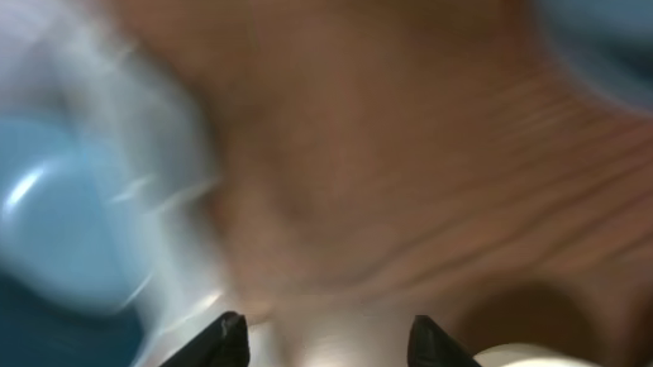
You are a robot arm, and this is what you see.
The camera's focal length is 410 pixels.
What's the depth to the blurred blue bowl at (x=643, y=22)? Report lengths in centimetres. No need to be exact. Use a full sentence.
The distance from the camera to the blurred blue bowl at (x=643, y=22) is 25cm.

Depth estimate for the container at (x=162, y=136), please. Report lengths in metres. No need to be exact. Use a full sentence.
The distance between the lens and the container at (x=162, y=136) is 0.28m.

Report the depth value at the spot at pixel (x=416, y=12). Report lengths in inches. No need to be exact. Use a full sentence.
The spot at pixel (x=416, y=12) appears at a camera distance of 10in.

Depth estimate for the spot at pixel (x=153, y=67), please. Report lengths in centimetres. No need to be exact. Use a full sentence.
Measured from the camera, the spot at pixel (x=153, y=67) is 28cm away.

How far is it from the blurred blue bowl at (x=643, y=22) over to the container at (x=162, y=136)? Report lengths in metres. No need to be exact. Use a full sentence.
The straight-line distance between the blurred blue bowl at (x=643, y=22) and the container at (x=162, y=136) is 0.31m.

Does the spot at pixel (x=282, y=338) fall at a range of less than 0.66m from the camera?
Yes

